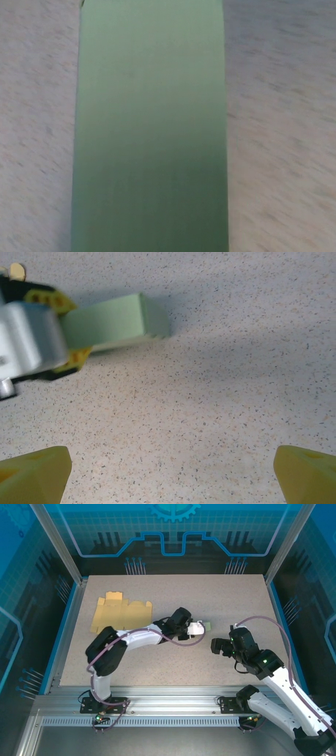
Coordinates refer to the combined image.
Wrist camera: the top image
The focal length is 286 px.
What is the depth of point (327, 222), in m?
0.143
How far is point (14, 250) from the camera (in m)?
0.259
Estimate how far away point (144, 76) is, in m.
0.077
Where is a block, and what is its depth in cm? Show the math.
Position in the image: (151, 155)
Opposite edges: (73, 165), (227, 163)
Apparent size = √((227 - 73)² + (165 - 163)²) = 154 px
Real size ≈ 4.0 cm
Depth = focal length × real size / apparent size = 286 × 4.0 / 154 = 7.4 cm
